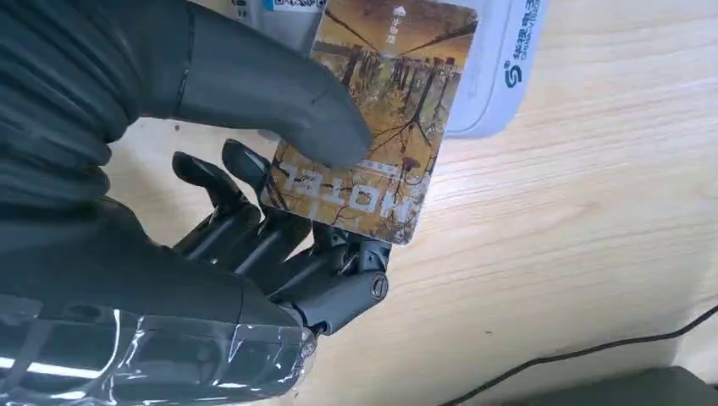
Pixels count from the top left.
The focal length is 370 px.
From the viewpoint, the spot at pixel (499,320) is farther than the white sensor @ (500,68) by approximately 144 mm.
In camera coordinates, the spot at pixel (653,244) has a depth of 269 mm.
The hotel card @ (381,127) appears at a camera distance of 120 mm.
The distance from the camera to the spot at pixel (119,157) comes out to 181 mm.
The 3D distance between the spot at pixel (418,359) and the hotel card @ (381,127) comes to 251 mm.
